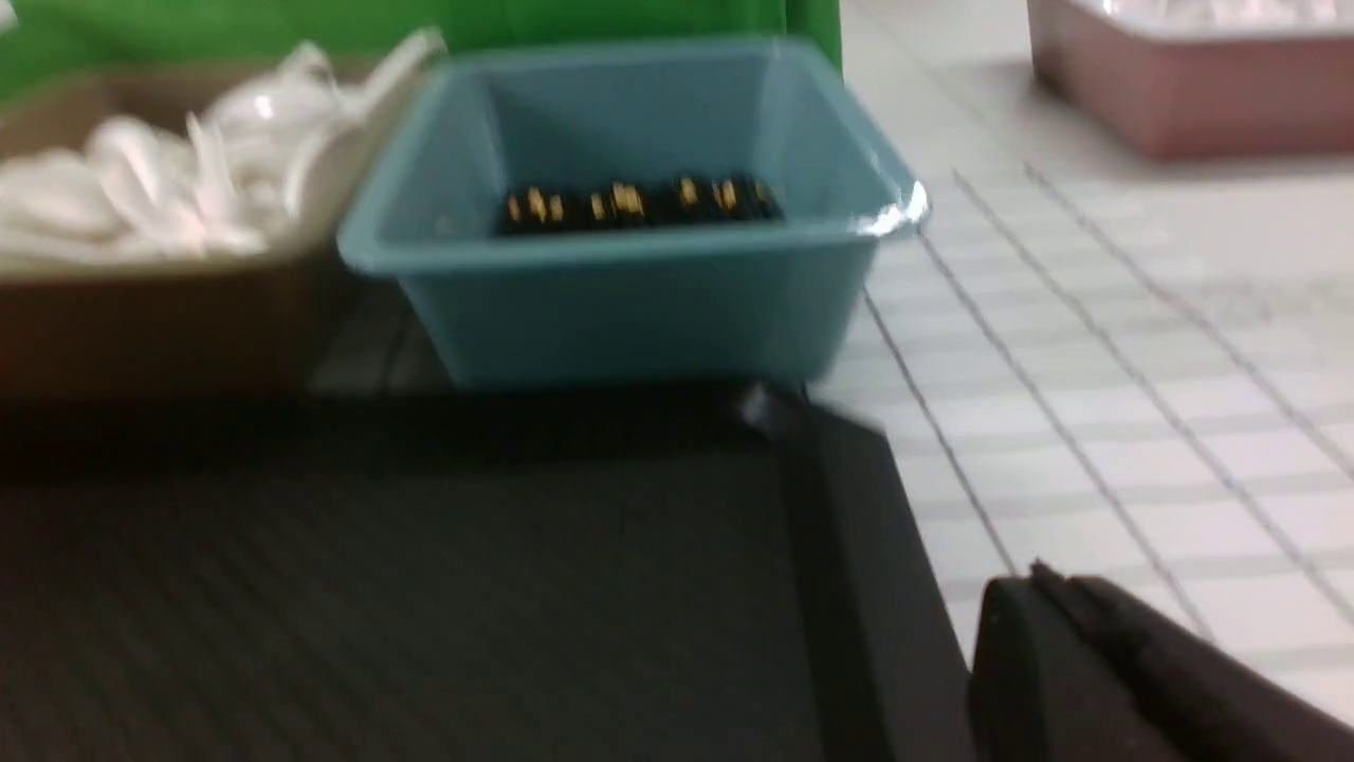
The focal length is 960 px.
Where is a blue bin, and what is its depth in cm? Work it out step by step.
Location: (636, 285)
Edge pixels: (347, 216), (927, 210)
Apparent span = √((927 - 347)² + (216 - 210)²) = 580 px
Physical span ≈ 23.1 cm
Distance from the camera = focal length × physical span / apparent span = 960 × 23.1 / 580 = 38.2 cm
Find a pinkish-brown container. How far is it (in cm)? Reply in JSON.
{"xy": [1185, 74], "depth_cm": 62.2}
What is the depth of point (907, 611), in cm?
29.4
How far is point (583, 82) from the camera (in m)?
0.585
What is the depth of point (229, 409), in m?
0.419
